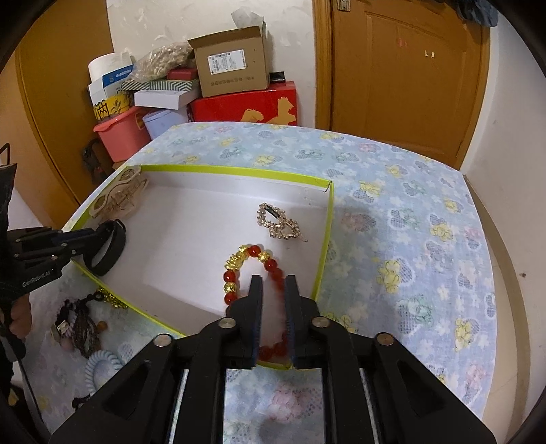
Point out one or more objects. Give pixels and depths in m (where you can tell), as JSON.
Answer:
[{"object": "pale blue spiral hair tie", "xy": [102, 367]}, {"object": "red-and-gold bead bracelet", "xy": [254, 260]}, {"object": "worktop", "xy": [410, 205], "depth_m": 0.191}, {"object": "rhinestone hair clip", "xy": [282, 224], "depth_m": 0.179}, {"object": "gold chain", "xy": [109, 299]}]

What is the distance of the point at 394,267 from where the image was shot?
15.0 centimetres

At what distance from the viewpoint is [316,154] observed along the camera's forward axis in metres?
0.261

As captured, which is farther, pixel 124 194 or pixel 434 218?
pixel 124 194

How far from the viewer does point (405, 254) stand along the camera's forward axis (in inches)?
6.11

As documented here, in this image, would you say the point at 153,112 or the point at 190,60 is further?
the point at 153,112

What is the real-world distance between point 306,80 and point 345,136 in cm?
61.7

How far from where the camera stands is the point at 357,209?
7.60 inches

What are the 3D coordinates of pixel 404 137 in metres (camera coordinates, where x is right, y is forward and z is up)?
(0.636, 0.793, 0.438)

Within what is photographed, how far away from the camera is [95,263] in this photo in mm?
167

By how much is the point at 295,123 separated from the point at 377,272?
0.710 m

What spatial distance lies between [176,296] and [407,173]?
293 millimetres

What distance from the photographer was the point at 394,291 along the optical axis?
0.447 ft

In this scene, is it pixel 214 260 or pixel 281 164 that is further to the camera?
pixel 281 164

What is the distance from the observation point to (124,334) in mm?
126

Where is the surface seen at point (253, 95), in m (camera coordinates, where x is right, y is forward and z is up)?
(-0.065, 0.625, 0.467)

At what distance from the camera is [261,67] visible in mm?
557

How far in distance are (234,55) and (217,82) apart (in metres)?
0.119
